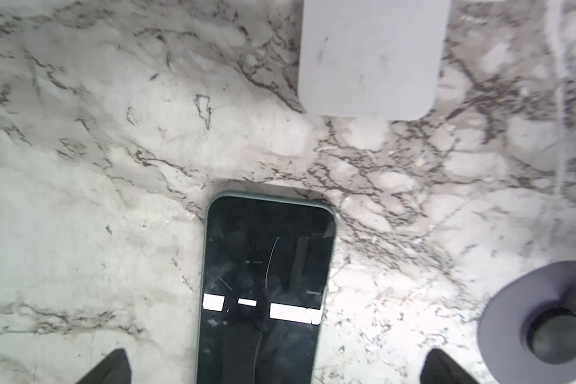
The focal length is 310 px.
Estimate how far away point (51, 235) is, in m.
0.173
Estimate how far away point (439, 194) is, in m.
0.166
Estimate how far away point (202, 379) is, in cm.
19.0
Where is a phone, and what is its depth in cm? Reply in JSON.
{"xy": [268, 237], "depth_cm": 16.6}
